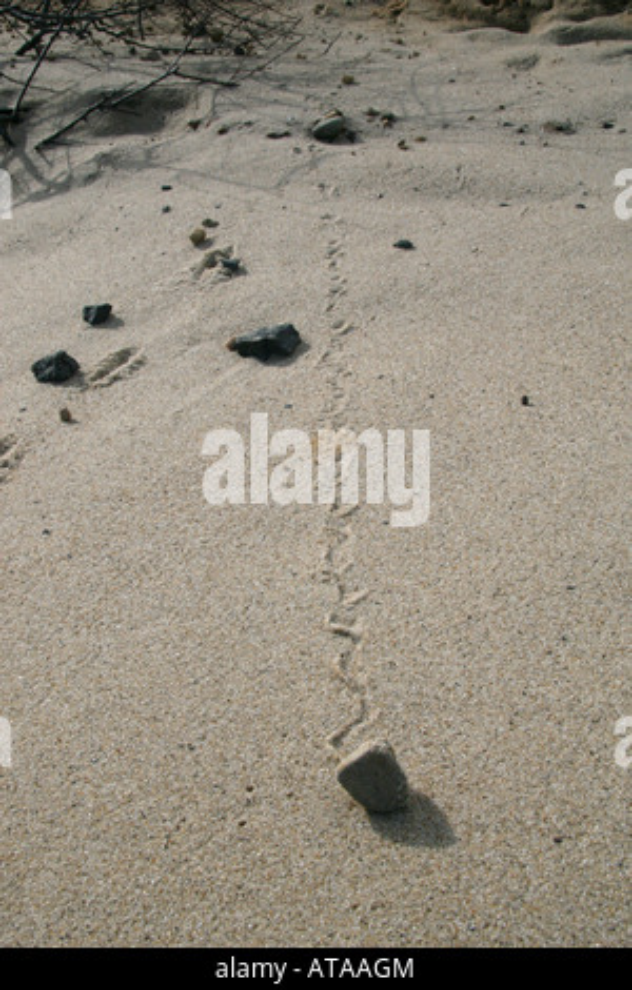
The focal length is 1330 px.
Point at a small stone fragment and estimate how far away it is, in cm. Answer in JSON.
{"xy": [376, 778], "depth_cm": 90.3}
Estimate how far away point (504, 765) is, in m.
0.939
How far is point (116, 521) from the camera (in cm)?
118.4
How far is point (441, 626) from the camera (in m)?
1.040
